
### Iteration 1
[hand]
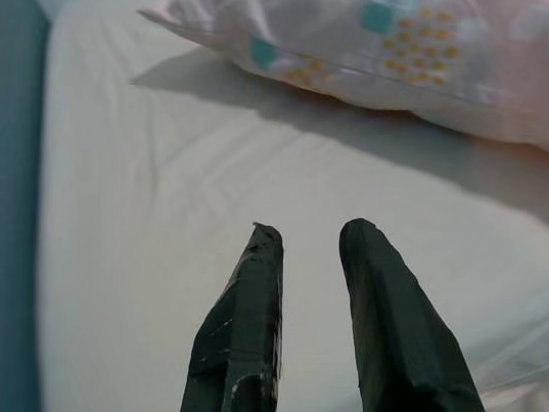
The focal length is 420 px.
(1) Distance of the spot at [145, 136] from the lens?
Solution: 46 cm
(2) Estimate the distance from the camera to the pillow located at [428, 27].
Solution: 30 cm

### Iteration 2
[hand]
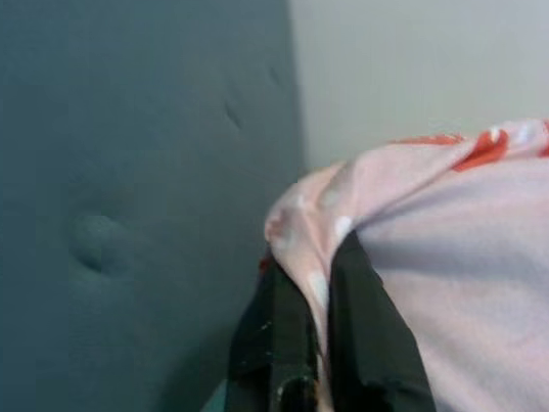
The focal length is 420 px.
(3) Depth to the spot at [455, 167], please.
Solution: 11 cm
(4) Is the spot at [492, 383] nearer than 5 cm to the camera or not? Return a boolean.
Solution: False

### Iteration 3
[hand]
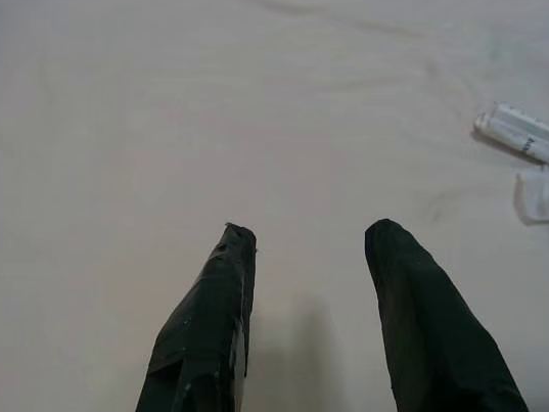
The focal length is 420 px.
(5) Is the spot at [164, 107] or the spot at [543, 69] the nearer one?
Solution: The spot at [543, 69]
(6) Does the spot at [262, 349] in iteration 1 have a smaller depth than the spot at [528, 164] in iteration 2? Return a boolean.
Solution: True
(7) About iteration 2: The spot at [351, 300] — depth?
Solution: 7 cm
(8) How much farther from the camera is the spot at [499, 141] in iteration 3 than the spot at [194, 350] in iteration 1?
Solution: 24 cm
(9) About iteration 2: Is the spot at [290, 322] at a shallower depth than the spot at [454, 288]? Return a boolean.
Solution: True
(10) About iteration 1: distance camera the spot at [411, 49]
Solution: 31 cm
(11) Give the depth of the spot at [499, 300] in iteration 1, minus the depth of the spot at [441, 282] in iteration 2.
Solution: 18 cm
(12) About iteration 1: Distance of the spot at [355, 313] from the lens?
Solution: 9 cm
